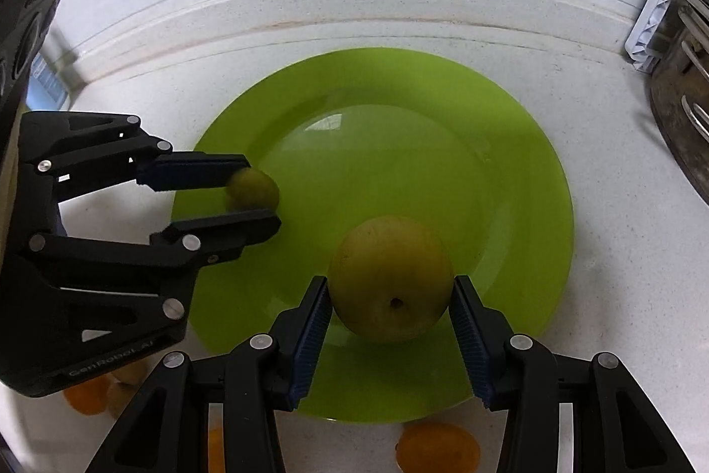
Q1. Which one's further back, the green plate at (359, 136) or the large yellow-green fruit at (390, 274)? Use a full sentence.
A1. Depth comparison of the green plate at (359, 136) and the large yellow-green fruit at (390, 274): the farther is the green plate.

Q2. How broad is the large yellow-green fruit at (390, 274)? Use a full sentence.
A2. The width across the large yellow-green fruit at (390, 274) works out to 4.4 centimetres.

